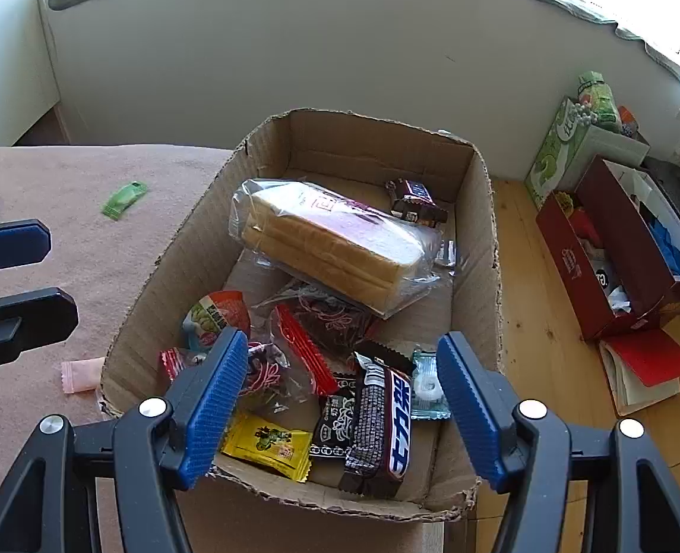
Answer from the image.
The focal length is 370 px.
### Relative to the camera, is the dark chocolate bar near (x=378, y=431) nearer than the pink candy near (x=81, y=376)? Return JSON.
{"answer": true}

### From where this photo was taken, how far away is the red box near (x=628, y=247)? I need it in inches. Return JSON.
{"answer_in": 19.0}

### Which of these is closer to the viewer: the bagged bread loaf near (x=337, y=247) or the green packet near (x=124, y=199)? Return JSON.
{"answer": "bagged bread loaf"}

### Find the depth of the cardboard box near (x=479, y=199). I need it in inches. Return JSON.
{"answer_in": 9.4}

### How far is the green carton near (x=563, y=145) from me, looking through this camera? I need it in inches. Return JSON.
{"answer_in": 24.0}

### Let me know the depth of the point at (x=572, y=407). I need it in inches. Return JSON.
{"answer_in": 18.2}

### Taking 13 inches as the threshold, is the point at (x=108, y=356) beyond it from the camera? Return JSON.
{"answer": false}

